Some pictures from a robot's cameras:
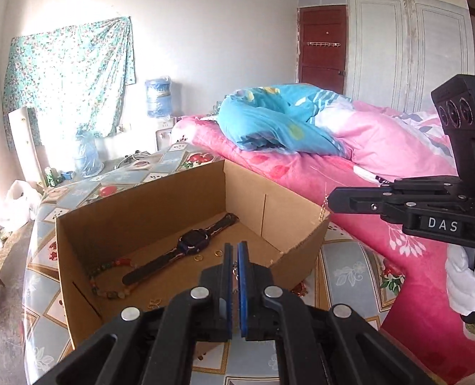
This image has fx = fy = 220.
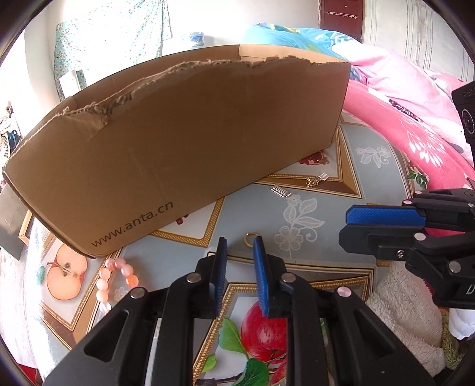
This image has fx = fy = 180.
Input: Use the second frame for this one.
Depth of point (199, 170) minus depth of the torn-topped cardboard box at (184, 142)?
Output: 0.02 meters.
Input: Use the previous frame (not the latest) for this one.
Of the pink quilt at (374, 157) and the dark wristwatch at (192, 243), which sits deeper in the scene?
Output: The pink quilt.
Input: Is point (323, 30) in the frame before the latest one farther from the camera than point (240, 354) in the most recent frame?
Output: Yes.
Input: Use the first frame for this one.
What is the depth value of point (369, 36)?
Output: 1.75 meters.
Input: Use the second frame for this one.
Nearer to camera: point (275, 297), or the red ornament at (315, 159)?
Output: Point (275, 297).
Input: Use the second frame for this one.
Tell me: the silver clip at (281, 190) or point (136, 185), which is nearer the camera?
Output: Point (136, 185).
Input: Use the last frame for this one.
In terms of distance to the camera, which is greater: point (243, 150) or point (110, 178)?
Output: Point (243, 150).
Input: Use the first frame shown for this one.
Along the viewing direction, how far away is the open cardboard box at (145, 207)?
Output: 0.31 meters.
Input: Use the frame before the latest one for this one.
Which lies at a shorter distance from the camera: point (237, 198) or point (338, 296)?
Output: Point (338, 296).
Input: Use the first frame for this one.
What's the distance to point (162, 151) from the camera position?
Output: 0.72 meters.
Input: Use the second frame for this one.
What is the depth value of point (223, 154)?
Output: 0.12 meters.
